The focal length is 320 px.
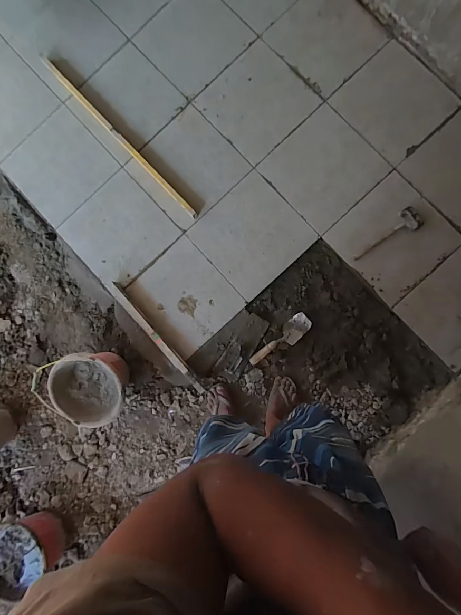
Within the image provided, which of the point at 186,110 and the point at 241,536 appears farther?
the point at 186,110

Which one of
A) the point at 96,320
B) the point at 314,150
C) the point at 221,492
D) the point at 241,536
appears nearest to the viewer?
the point at 241,536

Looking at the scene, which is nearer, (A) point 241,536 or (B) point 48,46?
(A) point 241,536

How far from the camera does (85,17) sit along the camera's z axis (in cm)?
146.4

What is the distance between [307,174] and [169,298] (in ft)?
2.451

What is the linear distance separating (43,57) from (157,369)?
150.7 centimetres

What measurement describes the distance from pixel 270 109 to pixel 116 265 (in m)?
0.926

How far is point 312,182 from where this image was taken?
1282mm

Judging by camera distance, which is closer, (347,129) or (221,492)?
(221,492)

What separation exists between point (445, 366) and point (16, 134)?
6.895 feet

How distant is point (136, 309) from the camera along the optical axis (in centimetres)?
132.1

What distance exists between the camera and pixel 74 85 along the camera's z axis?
4.739 ft

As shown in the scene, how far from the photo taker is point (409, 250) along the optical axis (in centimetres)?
127.2

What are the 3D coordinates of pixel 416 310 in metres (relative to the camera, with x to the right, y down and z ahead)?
(0.737, 0.014, 1.284)

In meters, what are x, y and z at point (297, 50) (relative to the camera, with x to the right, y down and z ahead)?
(0.282, -1.087, 1.369)

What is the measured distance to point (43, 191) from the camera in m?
1.417

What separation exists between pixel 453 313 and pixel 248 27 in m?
1.476

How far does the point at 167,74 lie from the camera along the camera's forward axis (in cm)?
140.9

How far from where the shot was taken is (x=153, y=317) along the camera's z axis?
52.61 inches

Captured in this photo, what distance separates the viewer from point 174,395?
138.9 cm

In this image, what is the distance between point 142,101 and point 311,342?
1264 mm

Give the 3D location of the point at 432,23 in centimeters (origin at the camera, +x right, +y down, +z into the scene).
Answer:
(75.1, -105.5, 120.3)

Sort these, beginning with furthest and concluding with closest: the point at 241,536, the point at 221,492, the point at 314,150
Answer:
the point at 314,150 → the point at 221,492 → the point at 241,536
